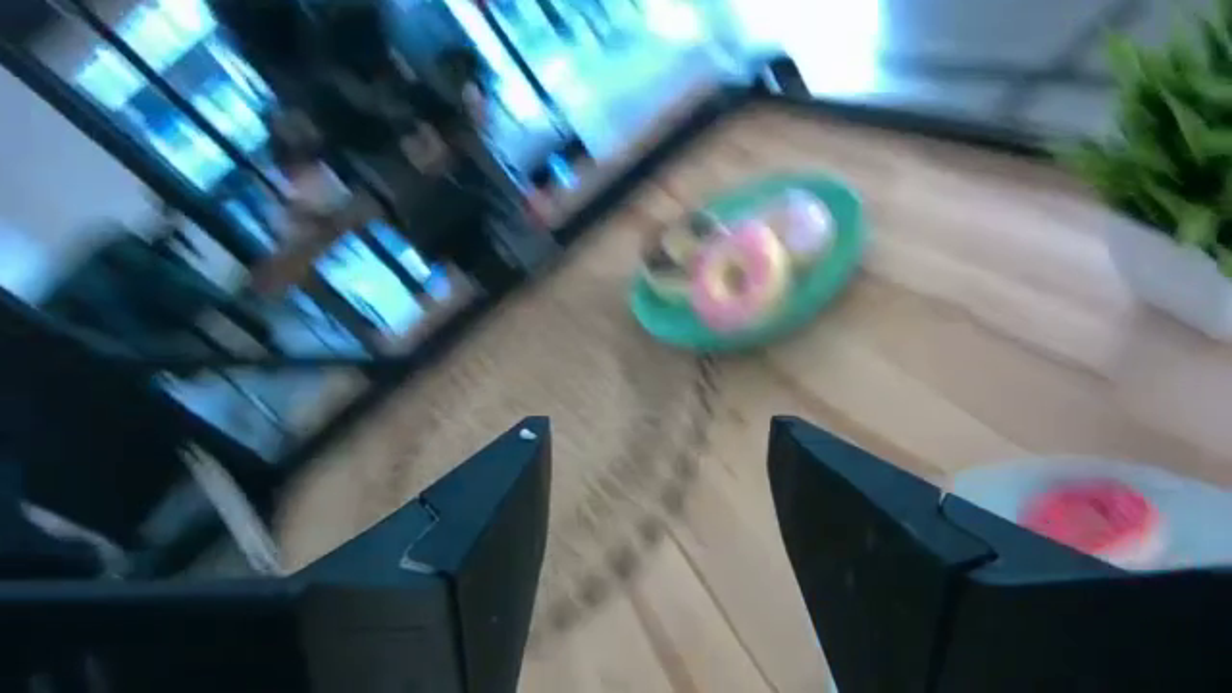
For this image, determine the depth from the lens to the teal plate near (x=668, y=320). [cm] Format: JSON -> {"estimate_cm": 51.9}
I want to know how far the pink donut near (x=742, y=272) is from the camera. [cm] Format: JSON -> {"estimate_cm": 47.5}
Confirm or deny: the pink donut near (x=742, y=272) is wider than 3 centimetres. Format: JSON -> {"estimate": true}
